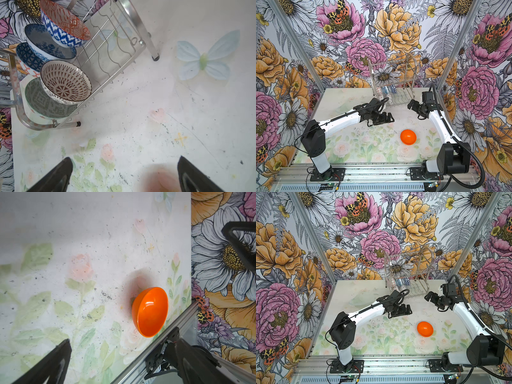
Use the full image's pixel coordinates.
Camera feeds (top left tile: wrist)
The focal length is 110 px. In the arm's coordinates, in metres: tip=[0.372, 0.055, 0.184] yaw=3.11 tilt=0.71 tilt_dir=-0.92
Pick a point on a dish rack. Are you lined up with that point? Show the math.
Dish rack: at (135, 21)
Where the gripper would land if lowered vertically: (159, 129)
Error right in the image ≈ -0.008 m
Error up in the image ≈ 0.162 m
Image right, in the arm's axes = (cos(yaw), sin(yaw)) = (cos(3.11), sin(3.11)) = (-1.000, 0.032)
Image up, in the arm's axes = (-sin(yaw), cos(yaw)) = (-0.032, -1.000)
Move = error right · image right + error up · image up = -0.008 · (-1.000, 0.032) + 0.162 · (-0.032, -1.000) = (0.003, -0.162) m
Goal = tip + move = (0.372, 0.055) + (0.003, -0.162) = (0.375, -0.107) m
Distance to move = √(0.003² + (-0.162)²) = 0.162 m
Lined up (within 0.02 m)? 0.162 ≥ 0.02, so no
